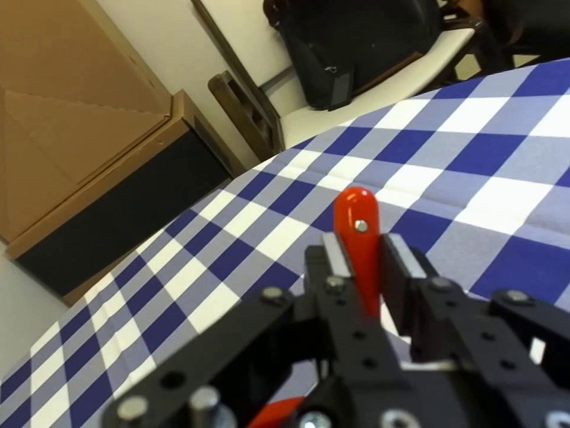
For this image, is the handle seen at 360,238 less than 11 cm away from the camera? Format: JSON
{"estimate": false}
